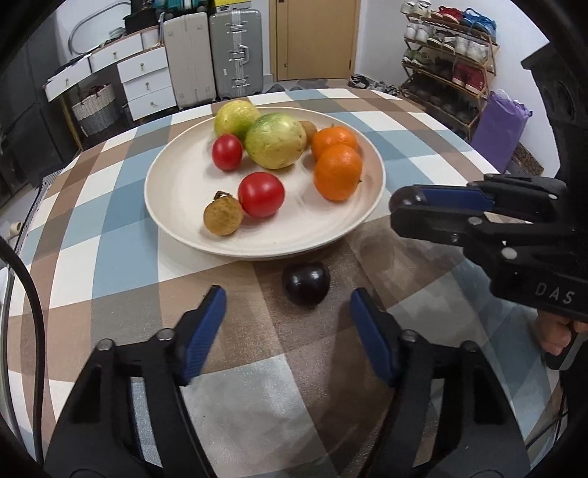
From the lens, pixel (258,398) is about 10.3 centimetres away.
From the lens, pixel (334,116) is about 31.3 centimetres away.
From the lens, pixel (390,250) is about 16.6 centimetres away.
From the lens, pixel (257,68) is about 134.2 centimetres away.
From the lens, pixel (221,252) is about 12.5 centimetres away.
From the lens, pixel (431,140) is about 29.2 centimetres away.
